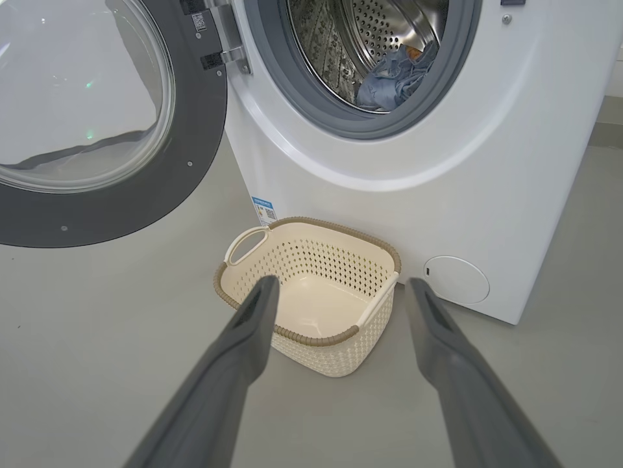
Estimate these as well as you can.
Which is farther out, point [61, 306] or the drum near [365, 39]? Point [61, 306].
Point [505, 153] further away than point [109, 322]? No.
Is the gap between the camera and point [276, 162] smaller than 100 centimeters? Yes.
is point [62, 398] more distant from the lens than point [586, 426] Yes.
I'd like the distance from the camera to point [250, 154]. 61.2 centimeters.
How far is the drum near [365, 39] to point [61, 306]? 91.1 centimeters.
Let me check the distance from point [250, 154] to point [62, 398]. 55.5 centimeters.
